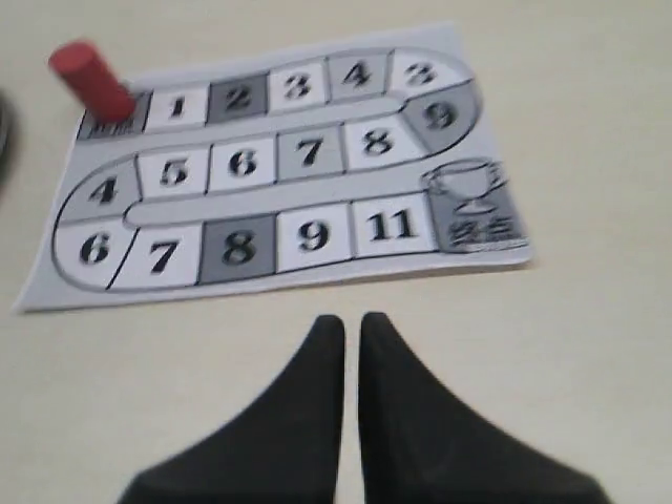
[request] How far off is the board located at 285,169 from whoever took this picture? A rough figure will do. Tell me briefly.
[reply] 13 inches, roughly.
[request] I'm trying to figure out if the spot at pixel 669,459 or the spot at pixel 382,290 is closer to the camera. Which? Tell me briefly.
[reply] It's the spot at pixel 669,459.
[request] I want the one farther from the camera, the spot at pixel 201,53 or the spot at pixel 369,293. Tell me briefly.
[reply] That's the spot at pixel 201,53.
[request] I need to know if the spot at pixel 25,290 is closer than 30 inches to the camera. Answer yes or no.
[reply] yes
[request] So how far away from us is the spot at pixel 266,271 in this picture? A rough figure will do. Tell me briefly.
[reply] 12 inches from the camera.
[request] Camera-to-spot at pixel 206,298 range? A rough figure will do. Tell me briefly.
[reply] Its depth is about 12 inches.
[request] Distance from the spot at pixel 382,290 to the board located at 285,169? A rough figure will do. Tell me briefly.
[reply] Roughly 4 inches.
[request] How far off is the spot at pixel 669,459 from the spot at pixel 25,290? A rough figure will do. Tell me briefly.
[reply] My estimate is 14 inches.
